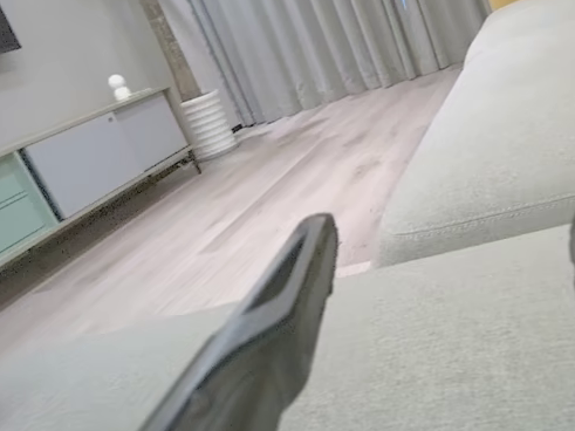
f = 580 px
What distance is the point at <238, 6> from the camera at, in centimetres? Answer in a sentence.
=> From the viewpoint of this photo, the point at <238, 6> is 394 cm away.
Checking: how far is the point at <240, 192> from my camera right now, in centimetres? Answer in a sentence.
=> From the lens, the point at <240, 192> is about 257 cm away.
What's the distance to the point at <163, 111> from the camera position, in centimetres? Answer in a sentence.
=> From the lens, the point at <163, 111> is about 314 cm away.
